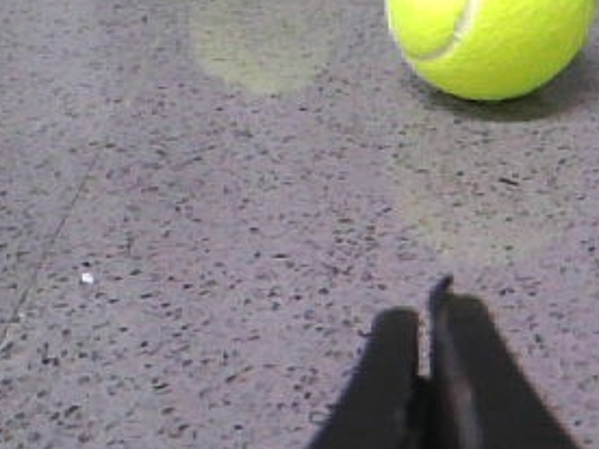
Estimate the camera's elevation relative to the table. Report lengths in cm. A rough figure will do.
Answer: 15 cm
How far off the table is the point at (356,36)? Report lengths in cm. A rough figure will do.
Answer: 0 cm
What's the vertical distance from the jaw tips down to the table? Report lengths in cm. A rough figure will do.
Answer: 7 cm
